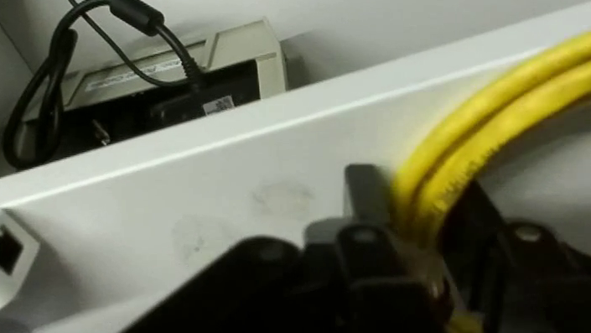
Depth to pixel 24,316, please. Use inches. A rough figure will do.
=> ~9 inches.
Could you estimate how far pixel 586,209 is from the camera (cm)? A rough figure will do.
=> ~19 centimetres.
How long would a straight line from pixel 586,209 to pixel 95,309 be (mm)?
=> ~169 millimetres.
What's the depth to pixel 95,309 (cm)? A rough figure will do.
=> ~22 centimetres.
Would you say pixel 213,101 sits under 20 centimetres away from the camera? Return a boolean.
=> False
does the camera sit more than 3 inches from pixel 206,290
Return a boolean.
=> True
